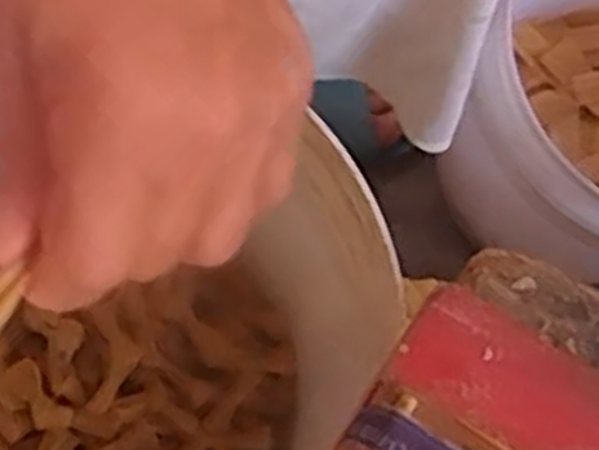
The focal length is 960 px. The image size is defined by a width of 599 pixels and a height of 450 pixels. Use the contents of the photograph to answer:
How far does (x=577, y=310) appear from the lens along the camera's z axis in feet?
1.119

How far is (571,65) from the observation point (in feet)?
2.638

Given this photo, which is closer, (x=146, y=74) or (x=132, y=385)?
(x=146, y=74)

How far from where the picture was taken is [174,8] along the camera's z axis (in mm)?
225

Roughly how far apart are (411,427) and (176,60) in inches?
5.36

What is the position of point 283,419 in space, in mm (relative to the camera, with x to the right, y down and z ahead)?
(-11, 131, 645)

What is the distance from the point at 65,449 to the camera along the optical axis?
1.894 ft

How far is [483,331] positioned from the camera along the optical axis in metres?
0.326

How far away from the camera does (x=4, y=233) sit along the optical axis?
230 millimetres

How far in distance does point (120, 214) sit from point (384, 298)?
0.215 m

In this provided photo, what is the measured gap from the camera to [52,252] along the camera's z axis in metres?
0.226

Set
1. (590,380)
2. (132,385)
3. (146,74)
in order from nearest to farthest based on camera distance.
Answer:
1. (146,74)
2. (590,380)
3. (132,385)

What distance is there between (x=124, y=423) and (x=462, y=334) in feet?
1.017

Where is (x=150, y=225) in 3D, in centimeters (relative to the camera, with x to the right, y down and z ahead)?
(-3.7, 0.0, 23.4)

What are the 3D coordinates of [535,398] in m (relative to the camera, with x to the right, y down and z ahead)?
(0.077, 0.057, 0.323)

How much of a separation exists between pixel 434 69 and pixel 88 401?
0.276m

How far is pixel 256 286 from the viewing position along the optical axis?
0.675 meters

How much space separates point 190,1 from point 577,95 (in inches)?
24.73

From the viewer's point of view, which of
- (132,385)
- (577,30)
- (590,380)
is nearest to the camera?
(590,380)

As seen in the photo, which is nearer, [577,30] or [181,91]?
[181,91]

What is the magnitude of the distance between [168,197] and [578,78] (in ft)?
2.081

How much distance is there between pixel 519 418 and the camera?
12.61 inches
